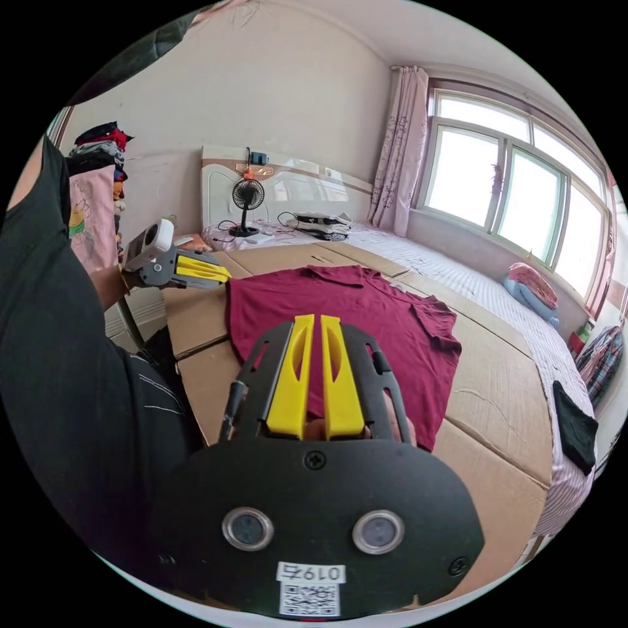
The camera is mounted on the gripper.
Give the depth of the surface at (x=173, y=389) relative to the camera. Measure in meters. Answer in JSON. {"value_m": 0.33}
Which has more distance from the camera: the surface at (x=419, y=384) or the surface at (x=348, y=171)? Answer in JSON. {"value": "surface at (x=348, y=171)"}
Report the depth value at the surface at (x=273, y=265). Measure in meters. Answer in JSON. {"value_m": 0.86}
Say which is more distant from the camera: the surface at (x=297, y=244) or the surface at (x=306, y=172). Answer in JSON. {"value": "surface at (x=306, y=172)"}
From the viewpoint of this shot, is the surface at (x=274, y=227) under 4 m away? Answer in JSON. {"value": true}
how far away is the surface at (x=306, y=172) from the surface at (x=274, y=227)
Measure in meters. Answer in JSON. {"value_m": 0.98}
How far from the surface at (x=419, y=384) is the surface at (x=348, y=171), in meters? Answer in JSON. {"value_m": 3.11}
